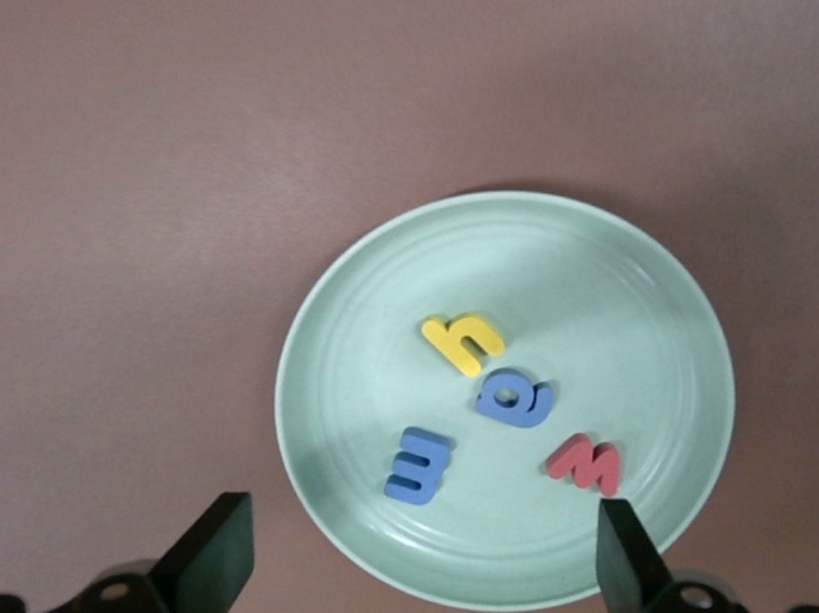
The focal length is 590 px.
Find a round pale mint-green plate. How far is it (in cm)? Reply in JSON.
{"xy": [599, 313], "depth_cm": 26.3}
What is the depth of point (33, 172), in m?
0.26
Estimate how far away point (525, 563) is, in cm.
29.2
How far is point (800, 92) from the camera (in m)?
0.24
